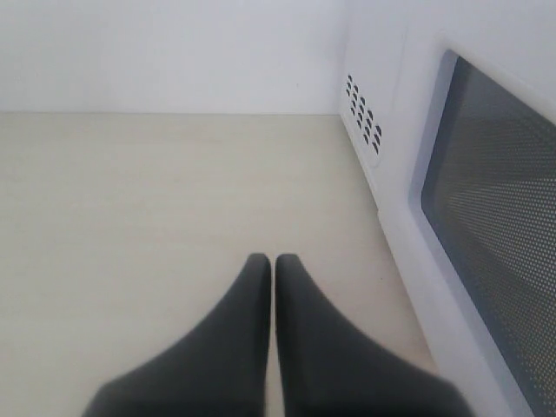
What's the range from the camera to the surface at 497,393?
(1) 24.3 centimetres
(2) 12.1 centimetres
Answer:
1
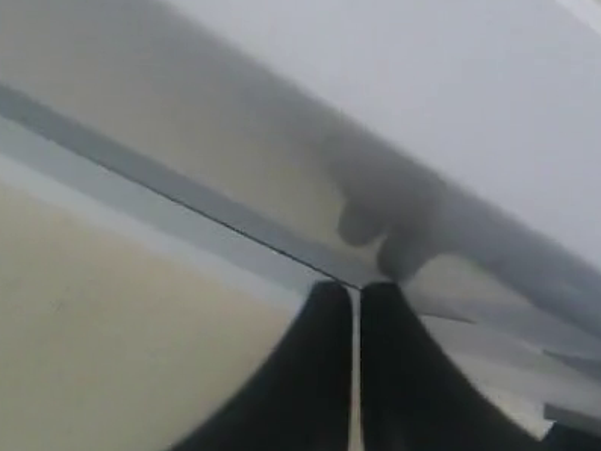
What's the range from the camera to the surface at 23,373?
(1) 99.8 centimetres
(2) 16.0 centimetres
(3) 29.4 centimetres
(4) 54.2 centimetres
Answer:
3
